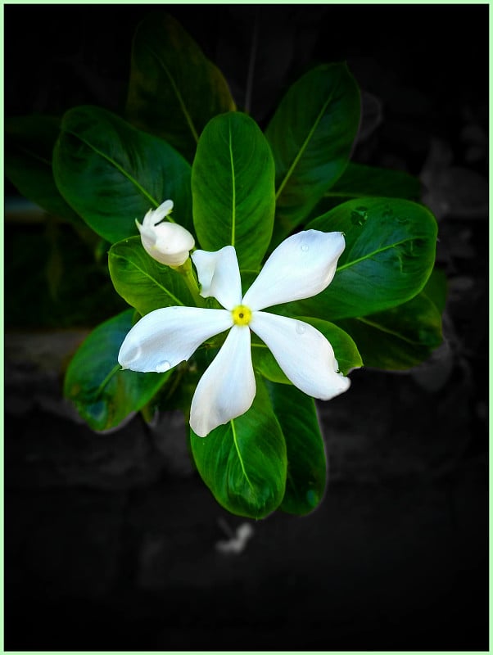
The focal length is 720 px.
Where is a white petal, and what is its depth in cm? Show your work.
Position in the image: (224, 385)
Opposite edges: (202, 435), (248, 329)
Span in the image = sqrt((248 - 202)^2 + (435 - 329)^2) = 116 px
True span: about 2.1 cm
Depth = focal length * true span / span in the image = 720 * 2.1 / 116 = 13.0 cm
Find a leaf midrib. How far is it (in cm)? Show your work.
Position in the image: (305, 142)
Opposite edges: (276, 200), (336, 84)
Span in the image = sqrt((336 - 276)^2 + (200 - 84)^2) = 131 px
True span: about 2.9 cm
Depth = focal length * true span / span in the image = 720 * 2.9 / 131 = 15.9 cm
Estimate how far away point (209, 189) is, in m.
0.15
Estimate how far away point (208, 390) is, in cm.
12.9
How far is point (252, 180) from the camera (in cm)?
14.7
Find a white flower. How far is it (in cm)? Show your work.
Position in the image: (239, 318)
Opposite edges: (124, 368), (344, 246)
Span in the image = sqrt((344 - 124)^2 + (368 - 246)^2) = 252 px
True span: about 4.5 cm
Depth = focal length * true span / span in the image = 720 * 4.5 / 252 = 12.9 cm
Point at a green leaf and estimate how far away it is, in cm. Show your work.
Position in the image: (311, 141)
Opposite edges: (278, 242), (336, 64)
Span in the image = sqrt((336 - 278)^2 + (242 - 64)^2) = 187 px
True span: about 4.2 cm
Depth = focal length * true span / span in the image = 720 * 4.2 / 187 = 16.2 cm
